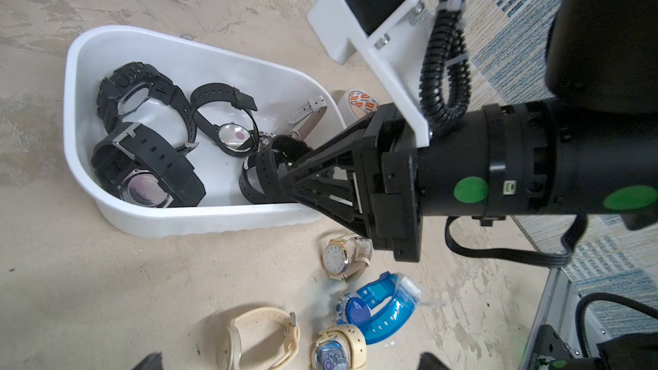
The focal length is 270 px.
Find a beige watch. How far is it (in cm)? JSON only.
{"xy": [229, 348], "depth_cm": 17.8}
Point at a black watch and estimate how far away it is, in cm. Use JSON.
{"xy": [234, 139], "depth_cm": 28.8}
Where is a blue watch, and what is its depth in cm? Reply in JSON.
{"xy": [401, 295], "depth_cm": 21.2}
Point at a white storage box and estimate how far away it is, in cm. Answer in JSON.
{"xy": [109, 46], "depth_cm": 20.7}
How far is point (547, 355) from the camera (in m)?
0.377
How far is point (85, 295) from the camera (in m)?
0.180
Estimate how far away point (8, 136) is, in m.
0.199
